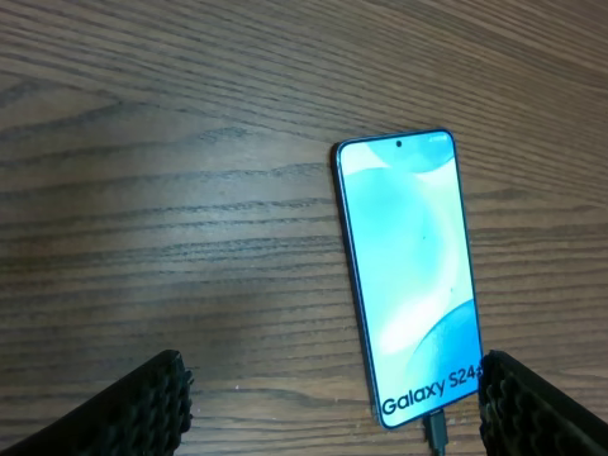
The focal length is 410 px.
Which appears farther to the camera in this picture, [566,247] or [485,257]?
[566,247]

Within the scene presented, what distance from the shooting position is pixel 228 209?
199mm

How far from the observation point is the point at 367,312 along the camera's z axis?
21.8cm

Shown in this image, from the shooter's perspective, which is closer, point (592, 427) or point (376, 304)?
point (592, 427)

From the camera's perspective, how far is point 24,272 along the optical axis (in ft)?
0.561

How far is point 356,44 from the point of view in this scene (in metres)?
0.221

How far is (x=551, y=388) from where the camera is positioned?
7.8 cm

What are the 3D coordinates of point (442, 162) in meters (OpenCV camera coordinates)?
(0.079, -0.037, 0.229)

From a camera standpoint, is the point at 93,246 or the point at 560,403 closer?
the point at 560,403

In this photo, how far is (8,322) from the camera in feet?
0.555

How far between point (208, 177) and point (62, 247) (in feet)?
0.221

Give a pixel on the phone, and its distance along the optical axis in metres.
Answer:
[408,272], 0.224 metres

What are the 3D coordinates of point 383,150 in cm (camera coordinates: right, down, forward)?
(4.2, -4.1, 21.7)

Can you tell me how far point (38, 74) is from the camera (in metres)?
0.171

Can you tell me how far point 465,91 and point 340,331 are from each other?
0.532 feet

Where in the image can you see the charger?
(437, 437)

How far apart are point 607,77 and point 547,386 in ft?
1.024

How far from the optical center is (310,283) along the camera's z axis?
0.214 metres

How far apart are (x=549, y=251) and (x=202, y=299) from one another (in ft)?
0.759
